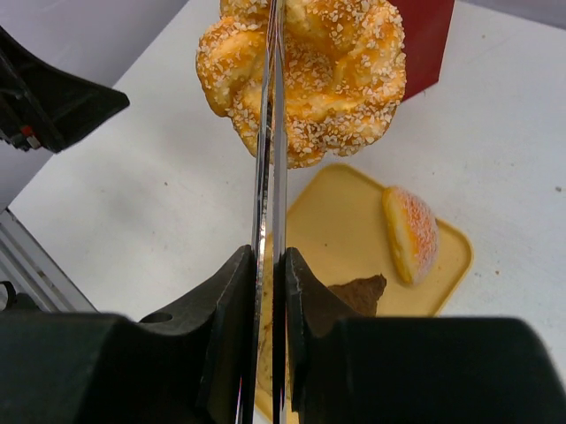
What's the camera's distance to the spot at pixel <303, 72>, in mm?

Depth: 191 millimetres.

Can you measure the spot at pixel <317, 227> to the spot at pixel <80, 132>, in mm?

Close to 288 millimetres.

Pick the farther one: the spot at pixel <80, 132> or the spot at pixel <108, 182>.

The spot at pixel <108, 182> sits farther back.

What is the distance between the camera and the spot at pixel <317, 227>, in mm?

460 millimetres.

What's the camera's distance to the spot at pixel <190, 117>, in mm?

Somewhere near 583 millimetres.

Between the spot at pixel <108, 182> and the spot at pixel <303, 72>, what's the distance, in mm?

Roughly 500 millimetres.

